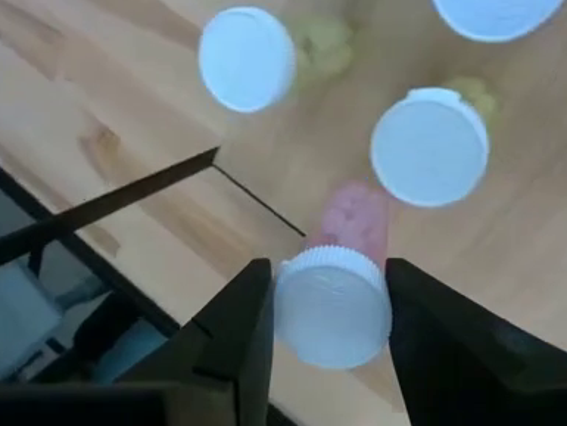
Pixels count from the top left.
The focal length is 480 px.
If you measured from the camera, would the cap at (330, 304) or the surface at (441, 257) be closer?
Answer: cap at (330, 304)
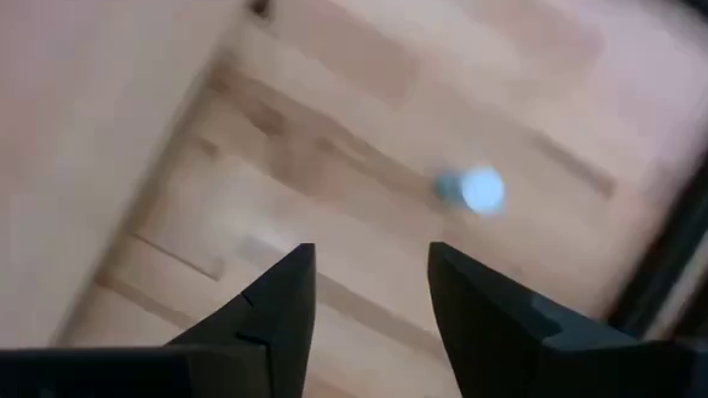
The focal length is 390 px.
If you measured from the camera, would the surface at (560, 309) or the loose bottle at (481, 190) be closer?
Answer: surface at (560, 309)
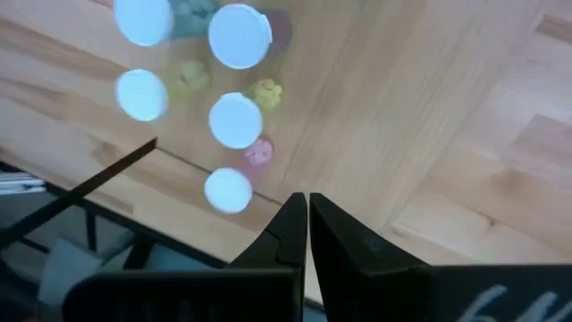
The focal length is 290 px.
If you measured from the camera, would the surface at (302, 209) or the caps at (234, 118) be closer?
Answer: surface at (302, 209)
